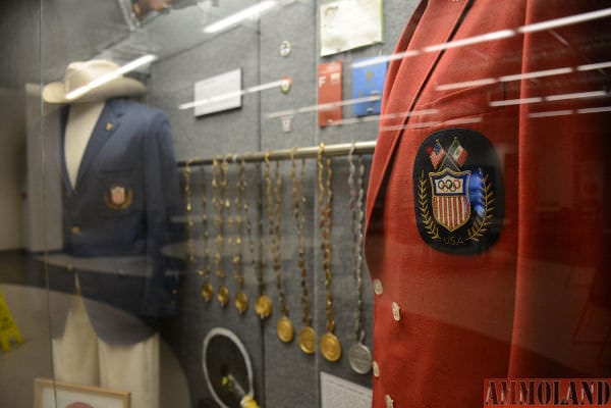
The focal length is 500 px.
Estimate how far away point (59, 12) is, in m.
1.449
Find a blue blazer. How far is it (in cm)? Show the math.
Pixel: (123, 217)
Edges: (117, 342), (125, 99)
Span in pixels = sqrt((125 - 117)^2 + (342 - 99)^2) = 243 px
True span: about 68.5 cm
Distance from the camera = focal length * true span / span in pixels = 500 * 68.5 / 243 = 140.9 cm
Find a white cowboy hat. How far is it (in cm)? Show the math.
Pixel: (92, 84)
Edges: (43, 88), (143, 84)
Span in pixels = sqrt((143 - 43)^2 + (88 - 84)^2) = 100 px
True span: about 28.2 cm
Distance from the camera = focal length * true span / span in pixels = 500 * 28.2 / 100 = 141.0 cm
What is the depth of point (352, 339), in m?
1.298
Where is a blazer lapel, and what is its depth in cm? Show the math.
Pixel: (101, 135)
Edges: (75, 186), (119, 99)
Span in pixels = sqrt((119 - 75)^2 + (186 - 99)^2) = 97 px
True span: about 27.4 cm
Distance from the camera = focal length * true span / span in pixels = 500 * 27.4 / 97 = 141.2 cm
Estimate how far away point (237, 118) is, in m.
1.404
